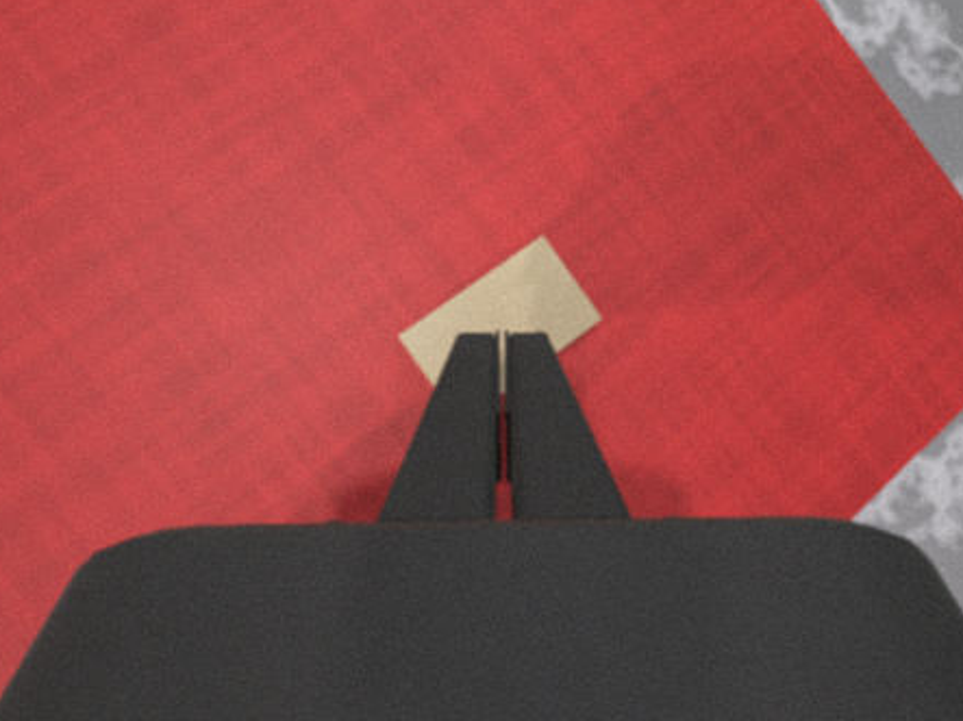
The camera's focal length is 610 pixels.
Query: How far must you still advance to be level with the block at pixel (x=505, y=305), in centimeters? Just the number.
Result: 4.1
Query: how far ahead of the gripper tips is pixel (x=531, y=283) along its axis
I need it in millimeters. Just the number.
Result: 45
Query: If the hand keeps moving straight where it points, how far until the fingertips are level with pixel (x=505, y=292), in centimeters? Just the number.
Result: 4.3
